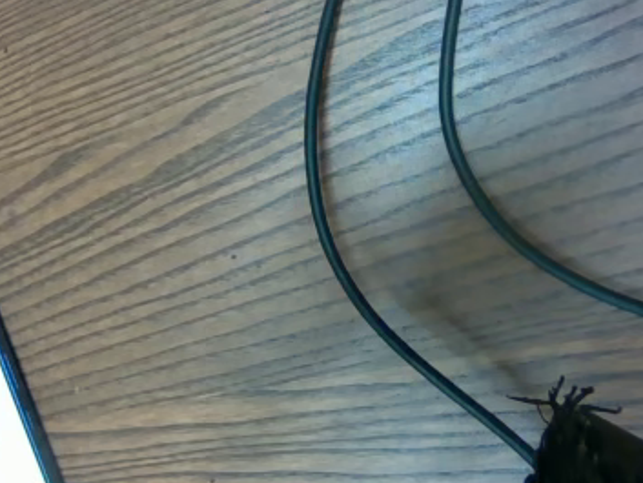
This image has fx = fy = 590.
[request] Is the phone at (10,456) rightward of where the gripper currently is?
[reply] Nope.
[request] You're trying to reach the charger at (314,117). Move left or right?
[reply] Right!
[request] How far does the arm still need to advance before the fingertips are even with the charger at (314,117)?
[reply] 0.148 m more.
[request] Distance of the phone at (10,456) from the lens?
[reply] Somewhere near 0.285 m.
